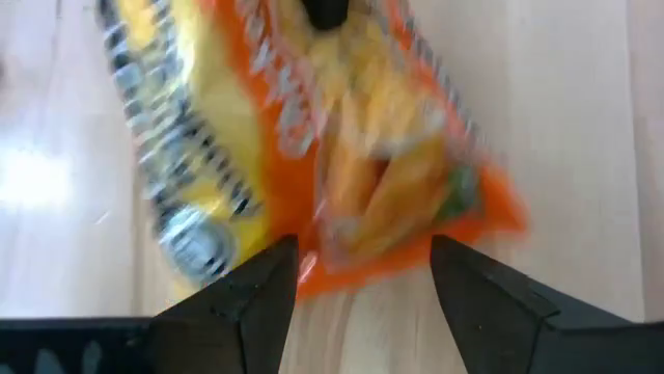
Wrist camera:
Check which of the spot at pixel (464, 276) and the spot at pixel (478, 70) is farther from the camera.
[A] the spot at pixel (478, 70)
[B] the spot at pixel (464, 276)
A
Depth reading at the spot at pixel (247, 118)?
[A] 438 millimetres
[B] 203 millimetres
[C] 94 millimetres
C
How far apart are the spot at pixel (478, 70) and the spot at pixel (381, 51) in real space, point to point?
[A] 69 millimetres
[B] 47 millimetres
B
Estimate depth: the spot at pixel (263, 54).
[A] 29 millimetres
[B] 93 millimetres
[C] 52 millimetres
B
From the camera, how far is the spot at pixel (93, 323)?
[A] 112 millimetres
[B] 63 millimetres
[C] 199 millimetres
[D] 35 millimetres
D
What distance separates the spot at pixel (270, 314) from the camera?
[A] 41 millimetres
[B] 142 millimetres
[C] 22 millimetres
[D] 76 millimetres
D
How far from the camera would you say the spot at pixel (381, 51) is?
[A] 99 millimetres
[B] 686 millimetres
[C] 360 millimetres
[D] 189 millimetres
A
